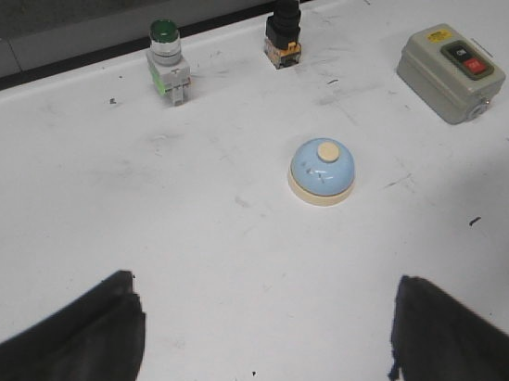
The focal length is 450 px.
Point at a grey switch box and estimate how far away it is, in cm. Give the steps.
Pixel: (441, 65)
Opposite edges: (409, 38), (487, 107)
Size in pixels = sqrt((487 - 409)^2 + (107 - 38)^2) = 104 px
Real size ≈ 10.9 cm
Depth = focal length * real size / size in pixels = 450 * 10.9 / 104 = 47.2 cm
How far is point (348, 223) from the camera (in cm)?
41.2
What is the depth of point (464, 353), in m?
0.08
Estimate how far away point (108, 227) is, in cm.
38.6
